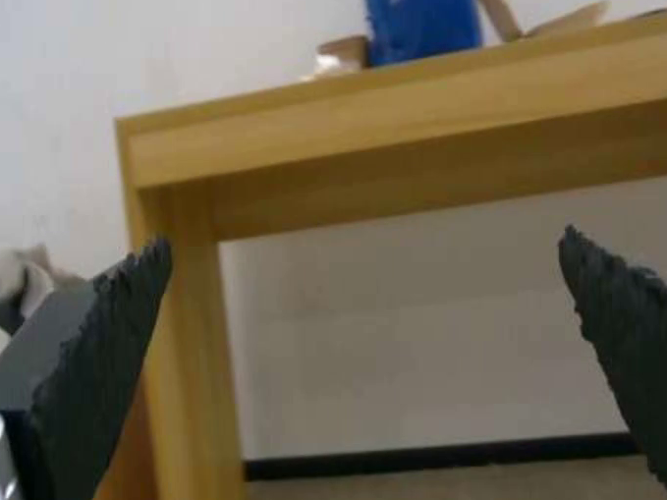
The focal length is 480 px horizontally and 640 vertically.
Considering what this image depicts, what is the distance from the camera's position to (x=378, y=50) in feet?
3.074

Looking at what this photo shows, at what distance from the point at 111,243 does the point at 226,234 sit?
0.431 metres

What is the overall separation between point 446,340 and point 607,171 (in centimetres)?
49.8

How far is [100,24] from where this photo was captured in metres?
1.382

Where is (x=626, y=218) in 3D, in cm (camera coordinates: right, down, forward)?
(74.3, -6.0, 121.4)

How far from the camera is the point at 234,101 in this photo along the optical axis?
0.898m

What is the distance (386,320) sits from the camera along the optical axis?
132.3 centimetres

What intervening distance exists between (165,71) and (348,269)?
0.674 meters

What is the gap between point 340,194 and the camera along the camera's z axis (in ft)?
3.928

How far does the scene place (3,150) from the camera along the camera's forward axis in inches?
57.86

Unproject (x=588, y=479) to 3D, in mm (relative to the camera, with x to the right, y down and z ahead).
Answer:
(630, 426, 1175)

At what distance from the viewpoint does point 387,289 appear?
4.320 feet

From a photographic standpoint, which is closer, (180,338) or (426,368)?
(180,338)

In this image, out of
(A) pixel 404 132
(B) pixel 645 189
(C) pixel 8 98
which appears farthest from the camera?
(C) pixel 8 98

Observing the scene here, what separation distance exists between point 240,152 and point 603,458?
1082 mm

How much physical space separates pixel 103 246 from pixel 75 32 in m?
0.476

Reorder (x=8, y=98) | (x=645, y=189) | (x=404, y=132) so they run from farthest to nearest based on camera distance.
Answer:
1. (x=8, y=98)
2. (x=645, y=189)
3. (x=404, y=132)

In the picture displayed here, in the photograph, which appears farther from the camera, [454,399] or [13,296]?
[454,399]

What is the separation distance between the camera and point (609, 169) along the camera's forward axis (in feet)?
3.634

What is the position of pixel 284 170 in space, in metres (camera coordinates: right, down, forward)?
(-0.123, -0.150, 1.203)

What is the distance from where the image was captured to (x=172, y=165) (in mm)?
919

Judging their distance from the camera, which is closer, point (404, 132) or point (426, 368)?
point (404, 132)

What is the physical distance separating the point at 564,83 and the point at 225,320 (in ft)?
2.955
